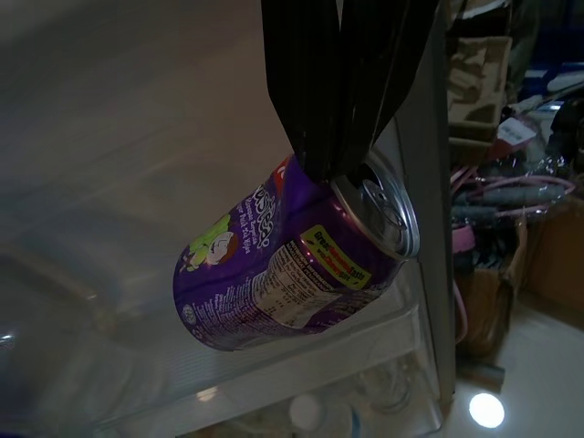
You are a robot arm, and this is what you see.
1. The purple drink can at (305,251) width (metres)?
About 0.061 metres, judging by the image.
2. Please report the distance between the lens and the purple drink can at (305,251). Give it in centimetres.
Looks like 10.6 centimetres.
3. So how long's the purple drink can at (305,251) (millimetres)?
Around 109 millimetres, longest side.
